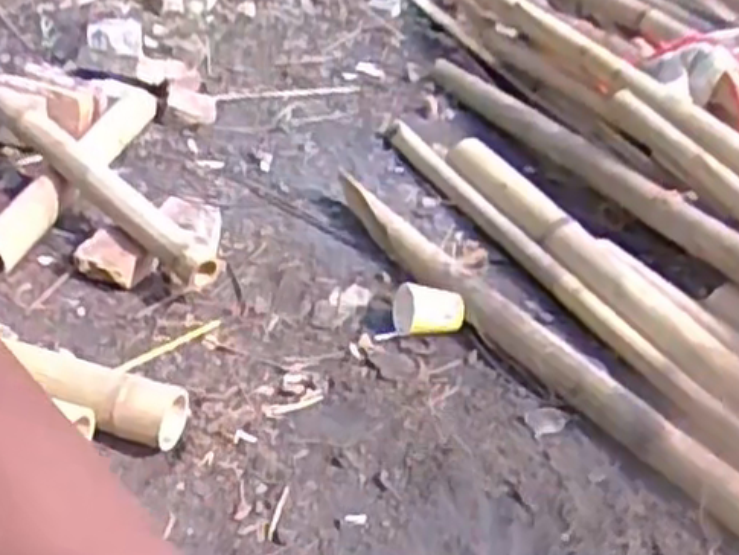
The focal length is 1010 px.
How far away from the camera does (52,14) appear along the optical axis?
192.1cm

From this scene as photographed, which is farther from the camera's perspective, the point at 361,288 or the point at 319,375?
the point at 361,288

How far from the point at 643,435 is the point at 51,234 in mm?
818

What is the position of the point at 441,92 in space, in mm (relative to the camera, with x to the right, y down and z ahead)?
(124, -324, 1890)

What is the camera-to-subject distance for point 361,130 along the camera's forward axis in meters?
1.769

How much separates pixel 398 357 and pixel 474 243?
1.160 feet

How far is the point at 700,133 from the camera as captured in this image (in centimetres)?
171.9

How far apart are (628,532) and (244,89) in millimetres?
1076

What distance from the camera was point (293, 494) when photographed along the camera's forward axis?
1.066 metres

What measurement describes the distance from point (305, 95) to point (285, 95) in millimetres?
44

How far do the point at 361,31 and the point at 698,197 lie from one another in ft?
2.827

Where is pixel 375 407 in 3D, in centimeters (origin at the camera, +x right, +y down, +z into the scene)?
(0.6, 15.7, 120.2)

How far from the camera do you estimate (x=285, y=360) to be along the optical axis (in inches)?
49.07

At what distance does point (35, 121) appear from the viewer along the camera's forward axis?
4.789ft

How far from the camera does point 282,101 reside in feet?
6.024

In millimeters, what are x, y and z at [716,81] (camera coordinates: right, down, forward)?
(576, -318, 1788)

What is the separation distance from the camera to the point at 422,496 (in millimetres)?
1084

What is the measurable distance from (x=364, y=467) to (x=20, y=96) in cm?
81.0

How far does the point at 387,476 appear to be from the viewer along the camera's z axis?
3.598ft
